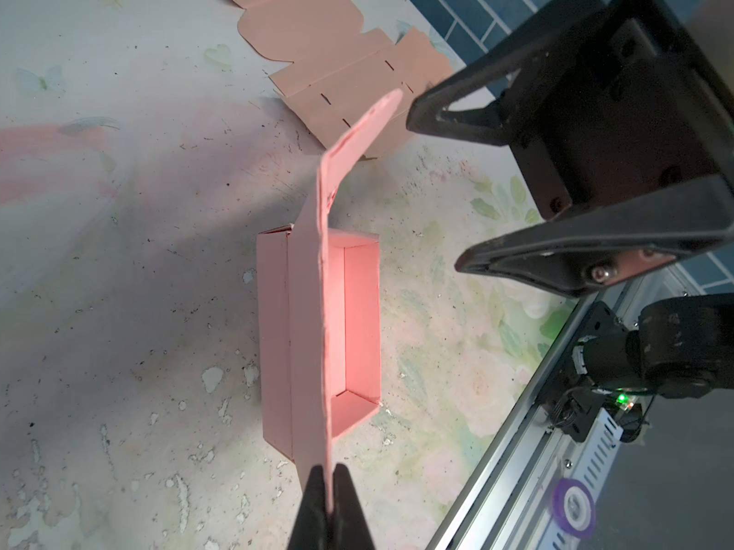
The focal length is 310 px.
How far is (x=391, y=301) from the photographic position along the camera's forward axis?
0.371m

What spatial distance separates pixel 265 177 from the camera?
364 mm

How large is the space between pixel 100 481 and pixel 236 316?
0.532 ft

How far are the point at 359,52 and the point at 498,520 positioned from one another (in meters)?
0.610

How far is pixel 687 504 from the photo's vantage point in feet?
1.444

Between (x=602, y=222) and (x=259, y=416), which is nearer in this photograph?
(x=602, y=222)

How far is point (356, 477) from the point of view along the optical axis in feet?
0.940

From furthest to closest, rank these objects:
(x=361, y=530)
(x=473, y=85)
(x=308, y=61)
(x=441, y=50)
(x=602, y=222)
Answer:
(x=441, y=50)
(x=308, y=61)
(x=473, y=85)
(x=602, y=222)
(x=361, y=530)

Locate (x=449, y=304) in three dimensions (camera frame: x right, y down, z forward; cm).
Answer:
(10.1, 3.7, 40.5)

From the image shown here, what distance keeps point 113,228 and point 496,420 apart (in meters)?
0.456

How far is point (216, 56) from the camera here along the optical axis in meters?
0.399

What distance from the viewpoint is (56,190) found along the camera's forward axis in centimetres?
26.8

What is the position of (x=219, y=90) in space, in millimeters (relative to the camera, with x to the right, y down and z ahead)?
(-187, -215, 382)

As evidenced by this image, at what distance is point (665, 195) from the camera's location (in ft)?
0.396

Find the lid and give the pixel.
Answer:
[308, 333]

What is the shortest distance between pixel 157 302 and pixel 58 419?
113 millimetres

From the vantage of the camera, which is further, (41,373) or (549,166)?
(41,373)

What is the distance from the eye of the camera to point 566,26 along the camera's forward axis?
0.145 meters

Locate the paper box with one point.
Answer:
(358, 328)
